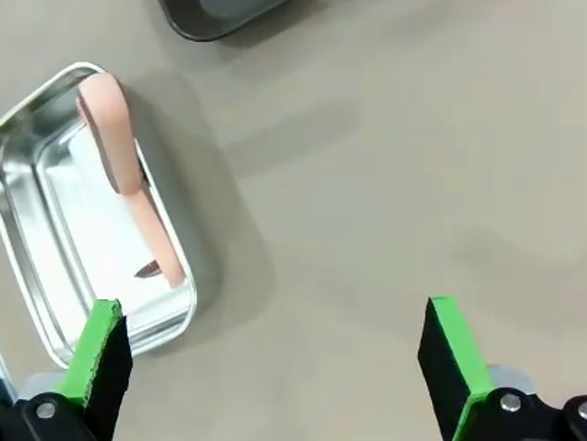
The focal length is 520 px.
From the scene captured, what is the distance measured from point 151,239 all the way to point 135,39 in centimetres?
16.0

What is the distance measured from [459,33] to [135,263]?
10.52 inches

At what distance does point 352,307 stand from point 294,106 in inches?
5.19

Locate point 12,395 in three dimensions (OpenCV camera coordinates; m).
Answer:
(-0.363, 0.234, 0.591)

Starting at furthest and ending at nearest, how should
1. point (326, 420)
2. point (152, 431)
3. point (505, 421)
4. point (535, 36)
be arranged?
point (152, 431) > point (326, 420) > point (535, 36) > point (505, 421)

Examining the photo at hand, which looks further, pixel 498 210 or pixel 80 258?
pixel 80 258

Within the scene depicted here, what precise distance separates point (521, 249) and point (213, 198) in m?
0.199

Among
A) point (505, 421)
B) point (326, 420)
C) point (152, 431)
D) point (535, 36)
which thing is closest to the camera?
point (505, 421)

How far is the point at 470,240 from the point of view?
30.3 cm

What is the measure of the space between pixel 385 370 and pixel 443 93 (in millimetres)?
175

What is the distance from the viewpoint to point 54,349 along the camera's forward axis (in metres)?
0.321

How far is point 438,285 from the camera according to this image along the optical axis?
0.309 metres

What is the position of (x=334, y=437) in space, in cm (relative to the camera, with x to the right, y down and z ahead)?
(2.8, 14.5, 33.0)

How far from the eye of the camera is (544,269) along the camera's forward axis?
0.957 ft

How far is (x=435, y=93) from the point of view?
30.5 cm

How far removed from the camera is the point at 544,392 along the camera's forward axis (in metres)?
0.293

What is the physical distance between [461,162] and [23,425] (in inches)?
10.77

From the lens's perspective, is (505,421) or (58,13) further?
(58,13)

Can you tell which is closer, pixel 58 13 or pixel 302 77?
pixel 302 77

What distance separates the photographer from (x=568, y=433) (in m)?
0.086

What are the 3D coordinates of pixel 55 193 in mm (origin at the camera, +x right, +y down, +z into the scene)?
(-183, -19, 377)

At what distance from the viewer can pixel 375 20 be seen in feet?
1.024

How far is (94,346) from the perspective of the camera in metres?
0.114
